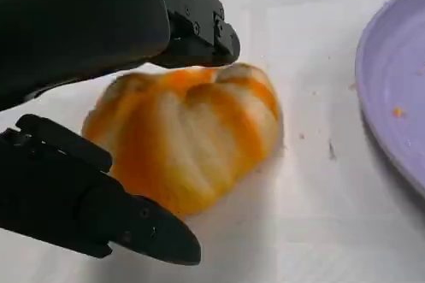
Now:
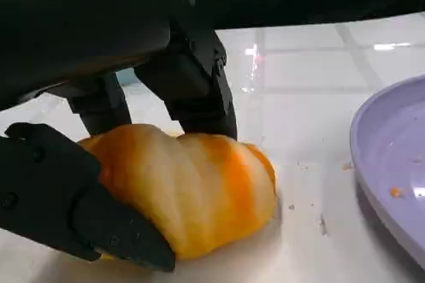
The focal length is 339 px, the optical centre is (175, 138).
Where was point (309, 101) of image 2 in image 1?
[313, 11]
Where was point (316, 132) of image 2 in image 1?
[322, 50]
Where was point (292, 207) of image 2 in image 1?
[301, 136]
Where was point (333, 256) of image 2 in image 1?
[339, 180]
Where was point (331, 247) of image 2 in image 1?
[338, 172]
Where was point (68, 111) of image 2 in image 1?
hidden
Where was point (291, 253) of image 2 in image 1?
[302, 182]
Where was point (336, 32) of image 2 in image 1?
out of view
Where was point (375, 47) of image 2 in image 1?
out of view
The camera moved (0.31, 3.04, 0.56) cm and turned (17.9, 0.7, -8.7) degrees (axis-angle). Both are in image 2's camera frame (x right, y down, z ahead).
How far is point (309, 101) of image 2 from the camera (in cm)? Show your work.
Match in image 1: (313, 11)
Lens distortion: small
With the camera's turn undone = (313, 11) rotated by (-17.9, -0.7, 8.7) degrees = (310, 143)
Shift in y = 143 − 101 = 42 px
Pixels from centre = 143 − 138 = 5 px
Depth = (focal length × move down − pixels from centre × move ahead) ÷ shift = (339 × 3.04 − 5 × 0.56) ÷ 42 = (1030.56 − 2.8) ÷ 42 = 1027.76 ÷ 42 = 24.5 cm
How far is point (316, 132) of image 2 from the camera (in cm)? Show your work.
Match in image 1: (322, 50)
Lens distortion: small
With the camera's turn undone = (322, 50) rotated by (-17.9, -0.7, 8.7) degrees = (317, 180)
Shift in y = 180 − 132 = 48 px
Pixels from centre = 180 − 138 = 42 px
Depth = (focal length × move down − pixels from centre × move ahead) ÷ shift = (339 × 3.04 − 42 × 0.56) ÷ 48 = (1030.56 − 23.52) ÷ 48 = 1007.04 ÷ 48 = 21.0 cm
